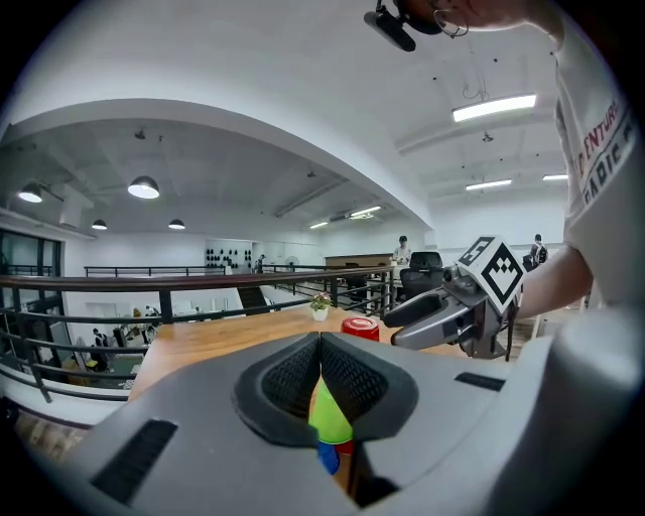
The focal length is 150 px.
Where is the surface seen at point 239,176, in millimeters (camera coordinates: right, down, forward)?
(-2103, -2166, 3444)

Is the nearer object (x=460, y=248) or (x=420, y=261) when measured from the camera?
(x=420, y=261)

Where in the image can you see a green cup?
[326,409]

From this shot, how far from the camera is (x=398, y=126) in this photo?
201.3cm

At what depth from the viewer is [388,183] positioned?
82.35 inches

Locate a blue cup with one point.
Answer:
[328,457]

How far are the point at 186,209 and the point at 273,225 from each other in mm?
3132

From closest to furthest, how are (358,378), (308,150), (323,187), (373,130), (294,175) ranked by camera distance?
(358,378)
(308,150)
(373,130)
(294,175)
(323,187)

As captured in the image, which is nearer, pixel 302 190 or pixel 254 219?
pixel 302 190

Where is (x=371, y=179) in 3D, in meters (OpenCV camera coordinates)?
(0.649, -0.998, 1.731)

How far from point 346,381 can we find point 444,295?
0.653ft

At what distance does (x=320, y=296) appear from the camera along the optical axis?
0.762 metres

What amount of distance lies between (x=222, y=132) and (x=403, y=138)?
338.6cm

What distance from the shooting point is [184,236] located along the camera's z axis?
4.265 metres

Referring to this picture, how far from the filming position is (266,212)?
18.123 feet

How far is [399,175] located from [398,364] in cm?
335.3

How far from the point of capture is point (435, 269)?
1211 mm

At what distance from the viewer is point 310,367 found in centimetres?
8.9

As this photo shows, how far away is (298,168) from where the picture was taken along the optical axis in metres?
3.347
